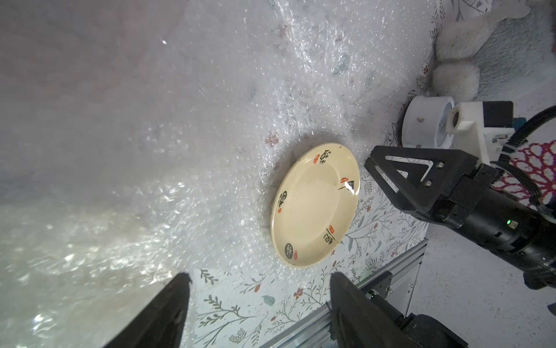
depth to the surface at x=409, y=138 = 0.32 meters
measured distance the small white alarm clock @ x=424, y=123 to the surface at x=461, y=229 = 0.17 meters
the small white alarm clock @ x=424, y=123 vs the surface at x=367, y=227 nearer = The small white alarm clock @ x=424, y=123
the surface at x=85, y=299 camera range = 0.14 meters
the surface at x=448, y=161 or the surface at x=428, y=123 nearer camera = The surface at x=448, y=161
depth difference (the surface at x=461, y=229 farther than the surface at x=67, y=167) = 0.08 meters
